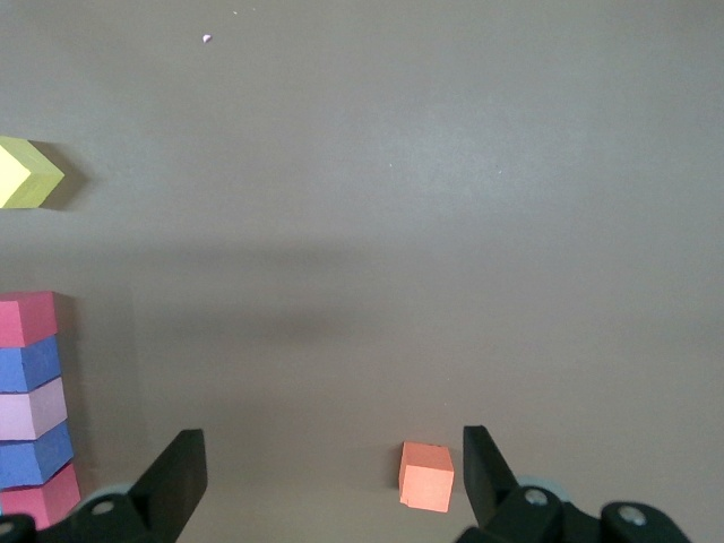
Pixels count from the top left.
the orange block seen at (425, 468) from gripper fingertips: 44.1 cm.
